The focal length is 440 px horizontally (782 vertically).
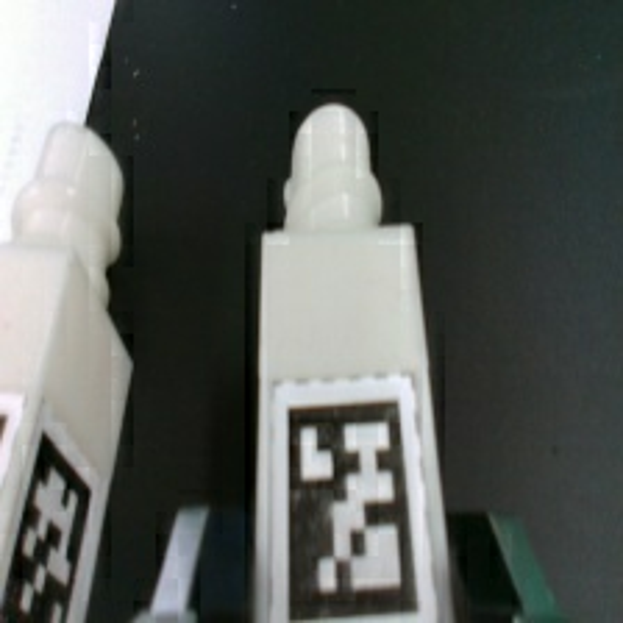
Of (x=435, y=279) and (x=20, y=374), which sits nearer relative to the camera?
(x=20, y=374)

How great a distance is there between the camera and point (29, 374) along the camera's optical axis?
0.268 feet

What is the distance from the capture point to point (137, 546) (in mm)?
101

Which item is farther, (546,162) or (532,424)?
(546,162)

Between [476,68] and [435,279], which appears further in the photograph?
[476,68]

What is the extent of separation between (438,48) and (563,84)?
3.8 centimetres

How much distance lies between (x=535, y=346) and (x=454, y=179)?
0.114 ft

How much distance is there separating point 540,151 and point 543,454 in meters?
0.054

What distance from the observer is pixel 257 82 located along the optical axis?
145 mm

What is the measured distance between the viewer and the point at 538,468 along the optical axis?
0.101 meters

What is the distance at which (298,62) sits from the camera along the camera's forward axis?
0.482ft

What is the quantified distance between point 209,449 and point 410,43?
0.320ft

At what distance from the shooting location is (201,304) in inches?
4.72

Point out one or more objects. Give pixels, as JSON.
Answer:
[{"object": "white leg", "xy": [340, 307]}]

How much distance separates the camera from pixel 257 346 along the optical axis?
115 millimetres

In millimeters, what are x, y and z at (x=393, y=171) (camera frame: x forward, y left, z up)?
(130, -23, 23)

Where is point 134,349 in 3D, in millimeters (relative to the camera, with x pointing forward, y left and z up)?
(117, 48, -6)

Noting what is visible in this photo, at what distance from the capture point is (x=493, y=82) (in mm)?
139
